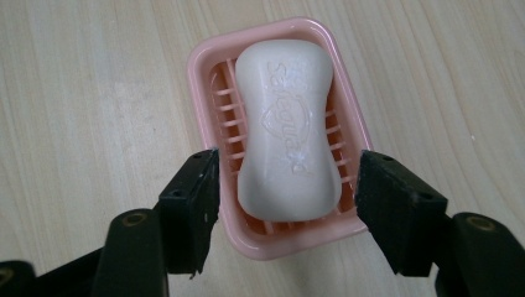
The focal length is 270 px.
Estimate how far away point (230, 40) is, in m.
0.146
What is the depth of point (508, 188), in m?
0.170
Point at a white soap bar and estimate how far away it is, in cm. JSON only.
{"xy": [287, 130], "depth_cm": 12.4}
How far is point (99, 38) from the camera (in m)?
0.179
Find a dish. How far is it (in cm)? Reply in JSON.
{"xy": [198, 74], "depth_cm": 14.3}
